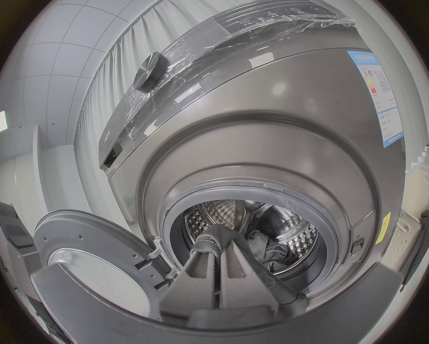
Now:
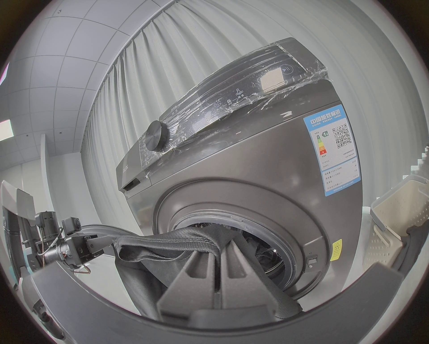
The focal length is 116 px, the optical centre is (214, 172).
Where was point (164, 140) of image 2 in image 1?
[160, 75]
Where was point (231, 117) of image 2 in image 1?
[266, 32]
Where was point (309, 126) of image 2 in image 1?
[355, 60]
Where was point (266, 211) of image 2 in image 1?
[320, 171]
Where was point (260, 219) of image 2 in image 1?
[310, 186]
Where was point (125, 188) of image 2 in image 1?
[105, 163]
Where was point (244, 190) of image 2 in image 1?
[289, 133]
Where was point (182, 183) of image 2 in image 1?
[182, 133]
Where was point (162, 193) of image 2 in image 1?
[149, 158]
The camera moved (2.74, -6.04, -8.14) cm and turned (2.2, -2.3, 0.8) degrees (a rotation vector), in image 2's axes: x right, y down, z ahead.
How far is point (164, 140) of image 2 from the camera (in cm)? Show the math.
Match in image 1: (160, 75)
Lens distortion: too large to triangulate
Depth ≈ 19.5 cm
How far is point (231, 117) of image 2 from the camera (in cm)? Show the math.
Match in image 1: (266, 32)
Lens distortion: too large to triangulate
Depth ≈ 14.5 cm
